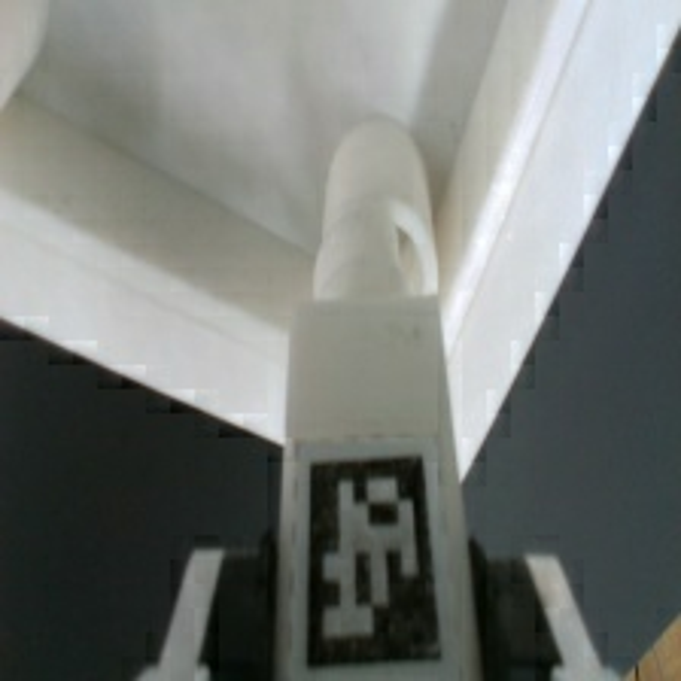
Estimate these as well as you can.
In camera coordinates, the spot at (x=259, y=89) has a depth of 14 centimetres.
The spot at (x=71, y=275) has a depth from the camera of 14 centimetres.
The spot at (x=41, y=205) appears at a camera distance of 13 centimetres.
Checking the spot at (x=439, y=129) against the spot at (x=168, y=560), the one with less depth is the spot at (x=439, y=129).
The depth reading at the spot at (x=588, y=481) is 21 centimetres.
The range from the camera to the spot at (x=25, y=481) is 21 centimetres.
